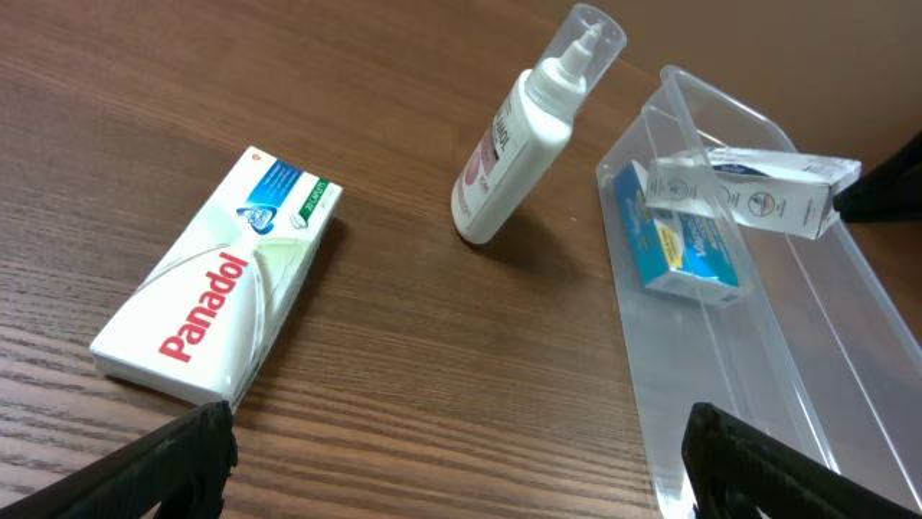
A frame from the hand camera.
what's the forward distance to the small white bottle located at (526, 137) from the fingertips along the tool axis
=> 16.6 cm or so.
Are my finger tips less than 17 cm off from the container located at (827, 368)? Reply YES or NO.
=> NO.
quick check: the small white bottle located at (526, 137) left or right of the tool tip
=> Hmm, right.
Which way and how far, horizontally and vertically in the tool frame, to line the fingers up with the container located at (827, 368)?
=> To line the gripper up with the container located at (827, 368) in its own frame, it should move 23.5 cm to the right and 12.1 cm down.
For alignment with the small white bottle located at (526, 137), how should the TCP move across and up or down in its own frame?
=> The gripper should go 3.2 cm to the right and 2.4 cm up.
